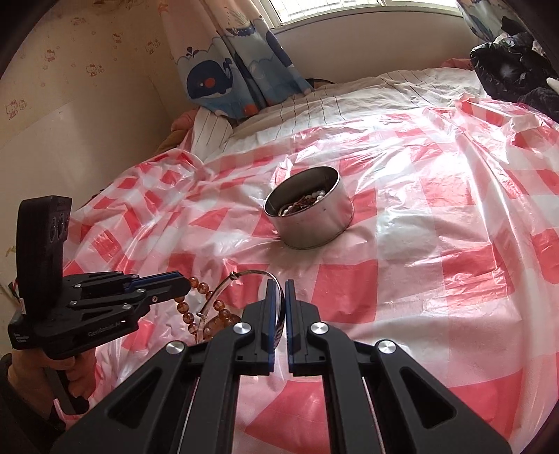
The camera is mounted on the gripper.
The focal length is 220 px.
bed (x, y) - (x=401, y=87)
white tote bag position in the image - not found
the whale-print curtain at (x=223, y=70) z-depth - 762 mm
